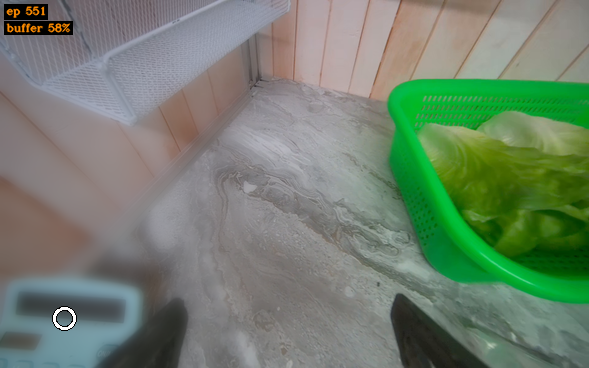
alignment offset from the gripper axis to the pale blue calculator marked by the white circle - Left 18.7 centimeters, down 7.9 centimeters.
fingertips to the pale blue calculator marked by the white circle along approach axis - 4.4 centimeters.
